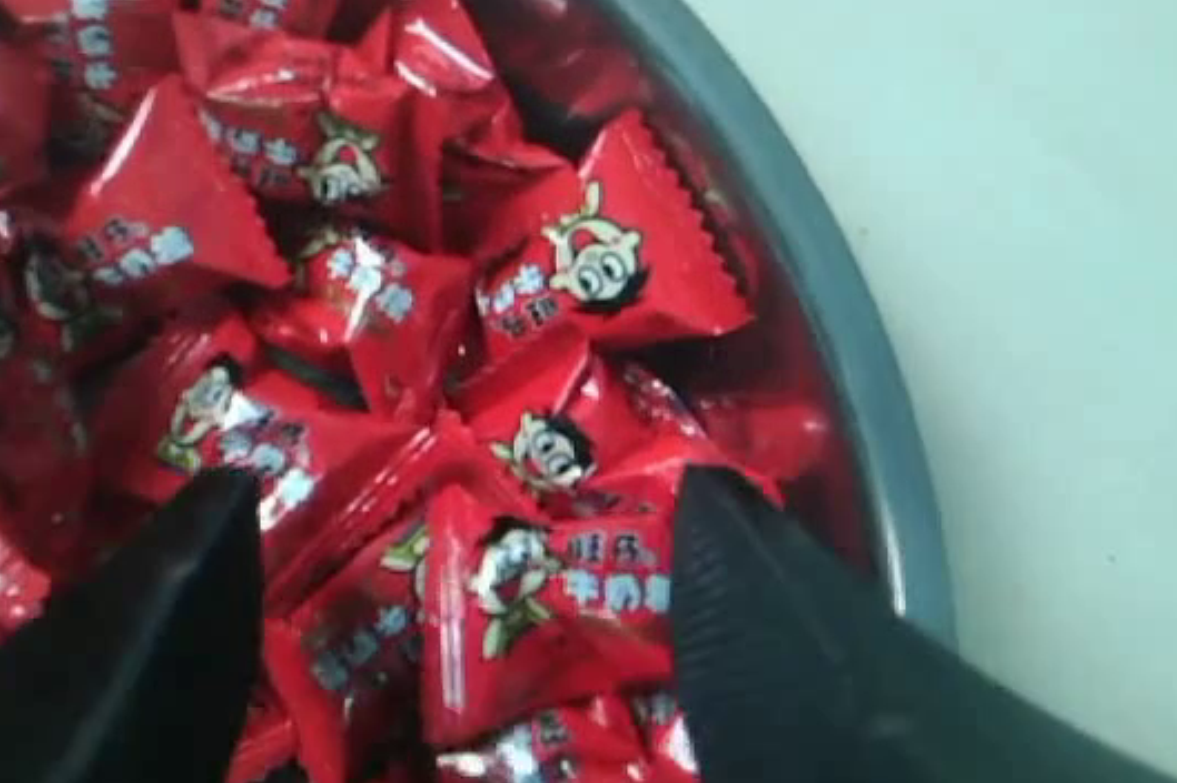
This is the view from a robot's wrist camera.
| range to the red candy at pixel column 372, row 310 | 14.2cm. |
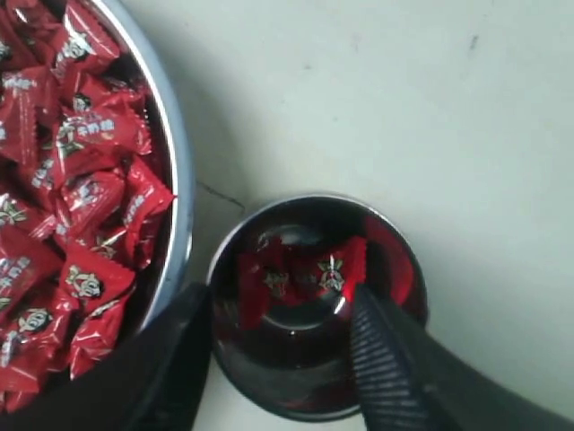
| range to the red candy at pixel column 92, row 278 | 17.8cm. |
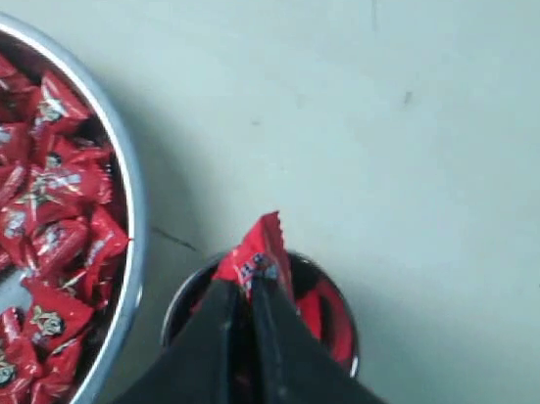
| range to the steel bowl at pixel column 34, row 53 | 22.7cm. |
